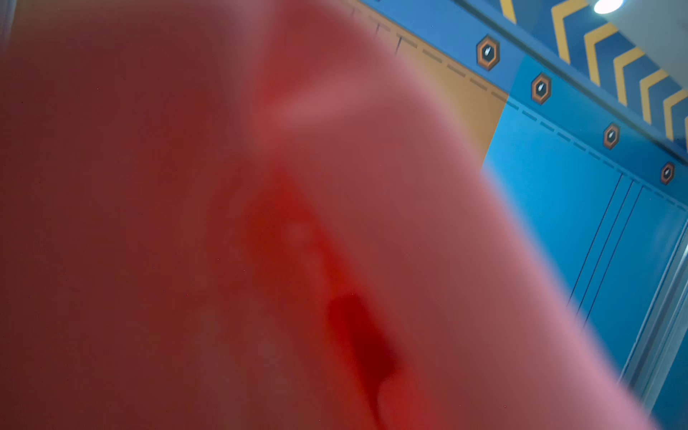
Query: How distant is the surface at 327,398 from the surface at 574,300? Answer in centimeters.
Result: 67.6 cm.
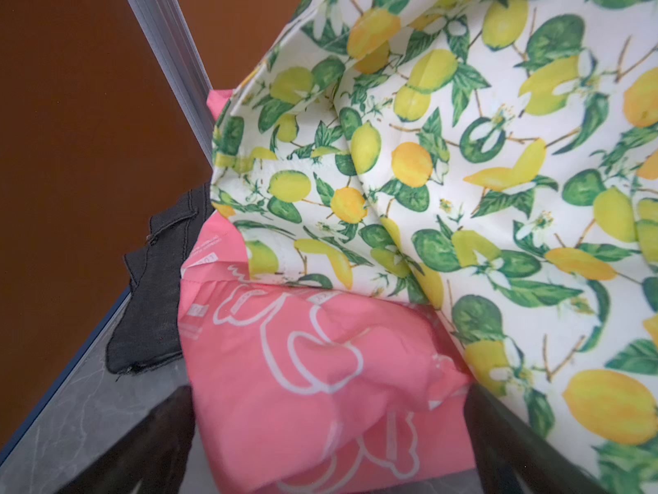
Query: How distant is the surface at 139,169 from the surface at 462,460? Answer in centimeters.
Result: 43.9 cm.
